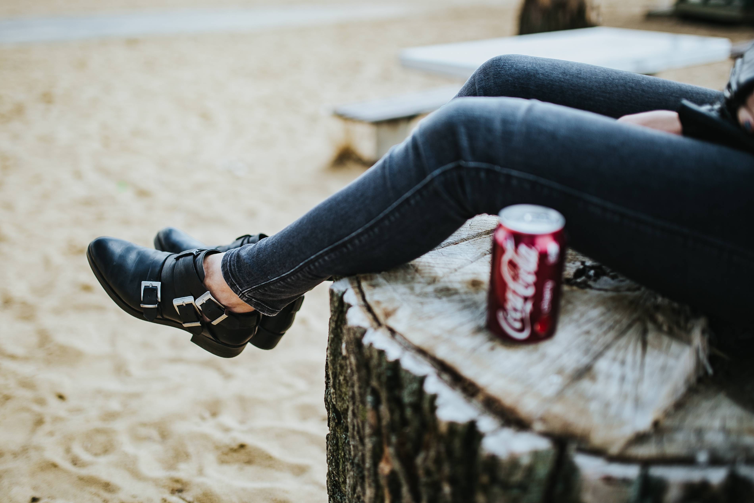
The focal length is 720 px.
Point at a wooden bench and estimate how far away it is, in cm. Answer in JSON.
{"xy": [395, 114], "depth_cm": 229.8}
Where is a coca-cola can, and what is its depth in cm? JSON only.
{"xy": [526, 274], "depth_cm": 69.9}
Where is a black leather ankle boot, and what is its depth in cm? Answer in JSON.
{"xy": [169, 293], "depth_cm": 99.4}
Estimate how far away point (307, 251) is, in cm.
86.5
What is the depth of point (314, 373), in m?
1.369
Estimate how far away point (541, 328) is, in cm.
73.6
